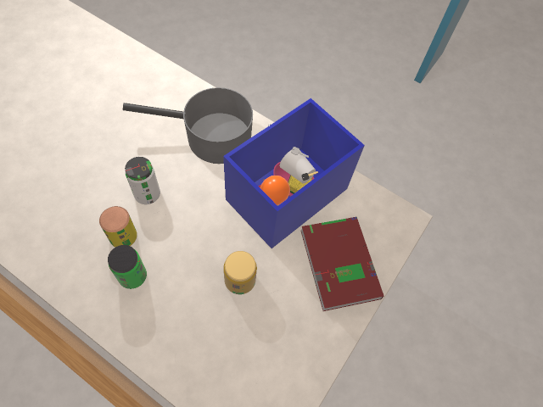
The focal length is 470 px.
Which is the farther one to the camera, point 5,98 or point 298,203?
point 5,98

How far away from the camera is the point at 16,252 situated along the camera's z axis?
4.028 feet

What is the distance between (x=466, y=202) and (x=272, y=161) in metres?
1.339

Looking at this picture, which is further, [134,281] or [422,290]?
[422,290]

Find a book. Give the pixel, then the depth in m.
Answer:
(341, 264), 1.238 m

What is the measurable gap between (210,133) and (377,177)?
1.138m

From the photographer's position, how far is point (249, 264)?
3.728ft

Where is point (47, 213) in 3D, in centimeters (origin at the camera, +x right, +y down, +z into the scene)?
(-61.9, 2.7, 128.7)

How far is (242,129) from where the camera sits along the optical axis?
1463 millimetres

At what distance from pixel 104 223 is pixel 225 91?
532 millimetres

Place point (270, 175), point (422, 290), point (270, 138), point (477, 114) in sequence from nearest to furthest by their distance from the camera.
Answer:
point (270, 138) → point (270, 175) → point (422, 290) → point (477, 114)

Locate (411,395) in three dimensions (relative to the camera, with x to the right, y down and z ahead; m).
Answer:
(0.550, 0.758, 1.842)

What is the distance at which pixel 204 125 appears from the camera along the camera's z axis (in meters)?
1.460

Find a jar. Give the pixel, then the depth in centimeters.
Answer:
(142, 180), 121.1 centimeters

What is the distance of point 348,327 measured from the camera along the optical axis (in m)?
1.186

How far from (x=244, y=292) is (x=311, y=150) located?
47.4 centimetres

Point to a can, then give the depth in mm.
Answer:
(118,226), 1161 mm

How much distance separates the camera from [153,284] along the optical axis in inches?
47.59

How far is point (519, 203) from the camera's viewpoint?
7.573ft

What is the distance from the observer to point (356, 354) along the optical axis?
75.00 inches

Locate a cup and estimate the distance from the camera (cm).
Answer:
[297, 166], 124.3 cm
